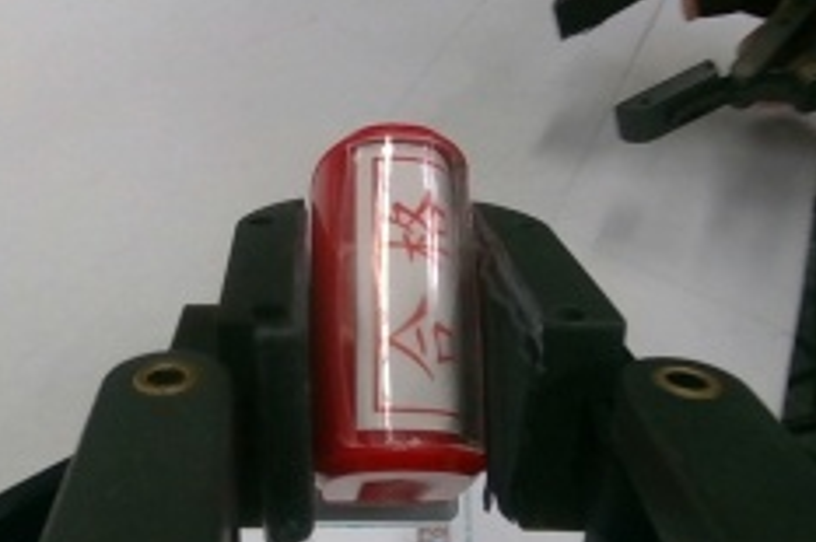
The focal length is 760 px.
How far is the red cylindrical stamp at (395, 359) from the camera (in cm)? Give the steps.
True span: about 5.1 cm
Endpoints: (386, 126), (401, 500)
Apparent span = sqrt((401 - 386)^2 + (500 - 126)^2) = 374 px
Distance from the camera = focal length * true span / apparent span = 760 * 5.1 / 374 = 10.4 cm
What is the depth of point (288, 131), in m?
0.354
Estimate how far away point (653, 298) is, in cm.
31.6
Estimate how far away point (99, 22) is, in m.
0.387
